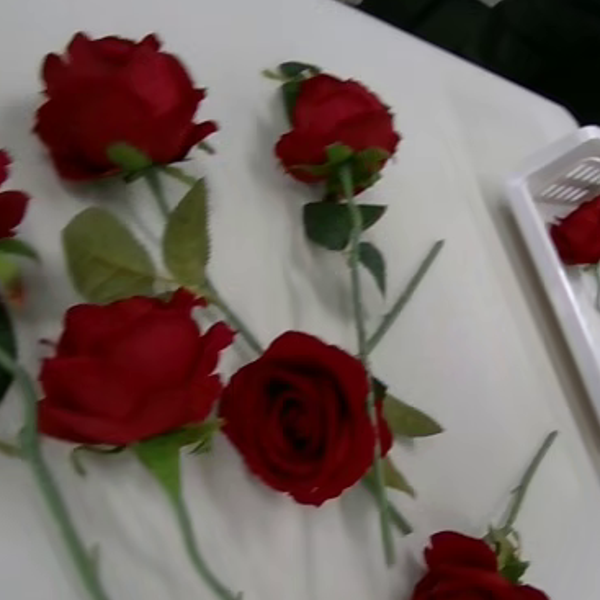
### Hey, how wide's the red flowers?
A) 82 millimetres B) 169 millimetres C) 40 millimetres D) 19 millimetres
A) 82 millimetres

### Guess how far the red flowers is from the lens.
A) 638 millimetres B) 1210 millimetres C) 337 millimetres D) 2293 millimetres
C) 337 millimetres

